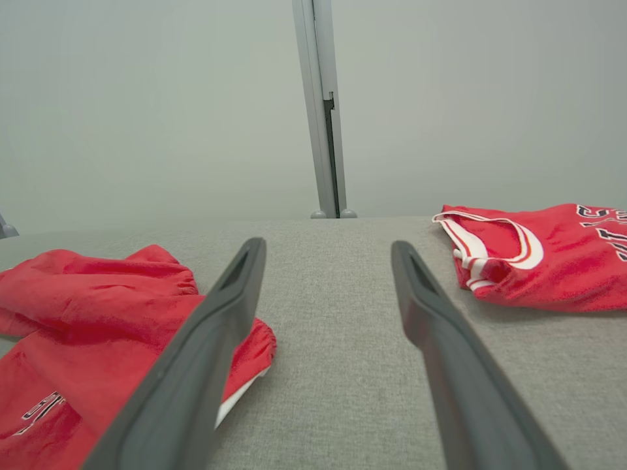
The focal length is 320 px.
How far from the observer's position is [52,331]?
9.95 inches

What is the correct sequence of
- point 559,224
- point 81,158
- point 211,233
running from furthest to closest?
point 81,158
point 211,233
point 559,224

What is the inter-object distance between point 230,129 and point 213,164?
3.90 inches

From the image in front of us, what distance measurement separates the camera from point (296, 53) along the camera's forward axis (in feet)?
2.013

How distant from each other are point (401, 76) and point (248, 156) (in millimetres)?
367

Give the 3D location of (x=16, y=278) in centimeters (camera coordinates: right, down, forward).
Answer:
(-24.0, 3.5, 26.4)

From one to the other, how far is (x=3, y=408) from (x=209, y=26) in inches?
26.01

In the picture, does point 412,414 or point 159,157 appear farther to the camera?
point 159,157

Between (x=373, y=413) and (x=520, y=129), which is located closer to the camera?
(x=373, y=413)

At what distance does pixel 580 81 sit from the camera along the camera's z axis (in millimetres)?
538

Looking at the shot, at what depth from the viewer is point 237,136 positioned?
0.719 metres

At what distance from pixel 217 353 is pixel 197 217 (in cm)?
82.9

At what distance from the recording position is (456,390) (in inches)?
2.39

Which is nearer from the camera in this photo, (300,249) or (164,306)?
(164,306)

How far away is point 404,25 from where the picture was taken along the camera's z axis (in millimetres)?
556

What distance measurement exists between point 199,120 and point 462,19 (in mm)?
557

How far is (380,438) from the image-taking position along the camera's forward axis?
181mm

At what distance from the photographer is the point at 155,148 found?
0.776 metres

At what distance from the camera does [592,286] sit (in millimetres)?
226

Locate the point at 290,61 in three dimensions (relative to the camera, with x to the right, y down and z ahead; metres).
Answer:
(-0.045, -0.340, 0.623)

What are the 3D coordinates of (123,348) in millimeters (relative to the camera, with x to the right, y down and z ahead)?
(-130, 77, 225)

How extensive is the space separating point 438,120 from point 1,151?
1118mm

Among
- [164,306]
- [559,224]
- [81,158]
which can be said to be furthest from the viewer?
[81,158]
